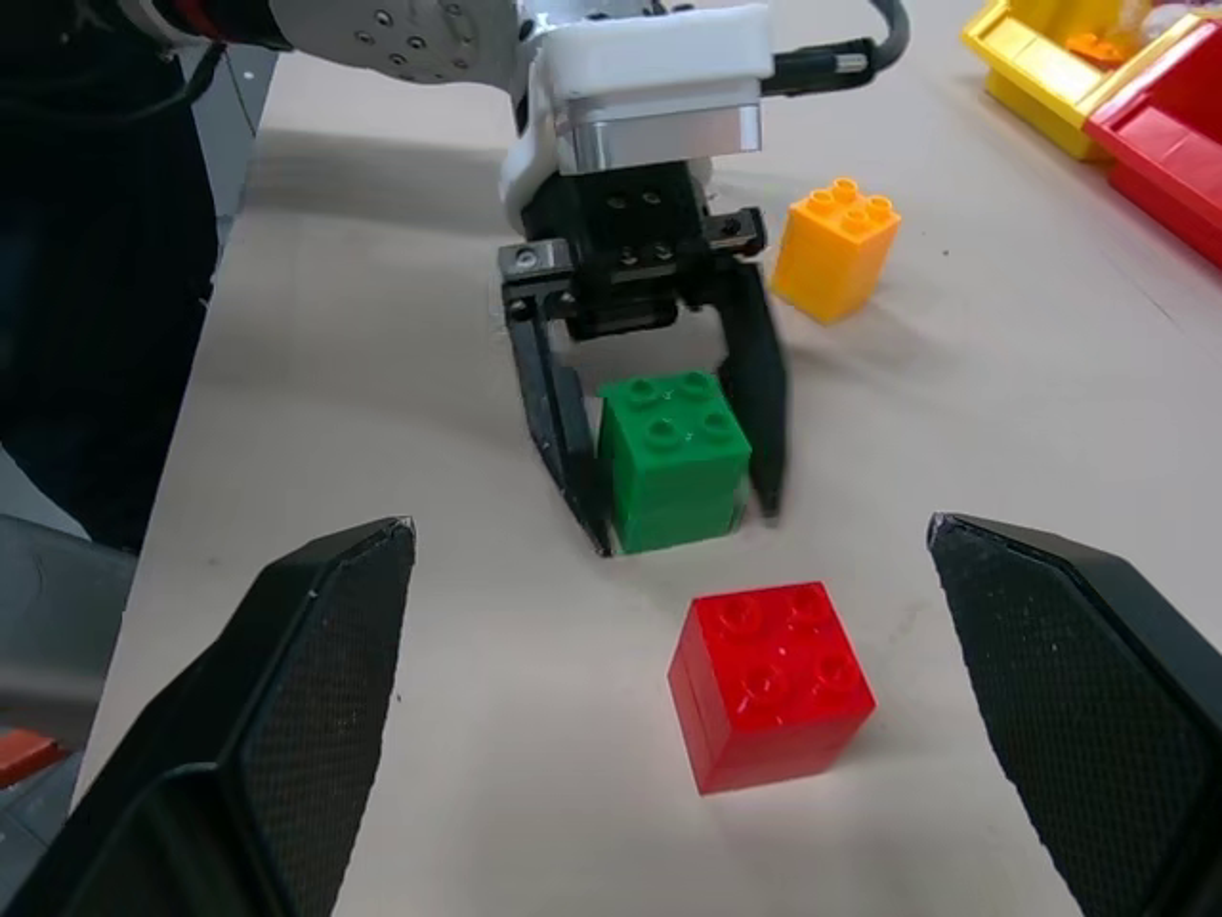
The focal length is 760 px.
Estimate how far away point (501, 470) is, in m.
0.218
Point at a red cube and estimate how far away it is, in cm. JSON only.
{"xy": [770, 688], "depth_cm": 14.8}
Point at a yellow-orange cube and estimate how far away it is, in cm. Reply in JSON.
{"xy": [842, 230], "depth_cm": 26.3}
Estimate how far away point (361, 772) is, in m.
0.078
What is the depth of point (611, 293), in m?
0.220
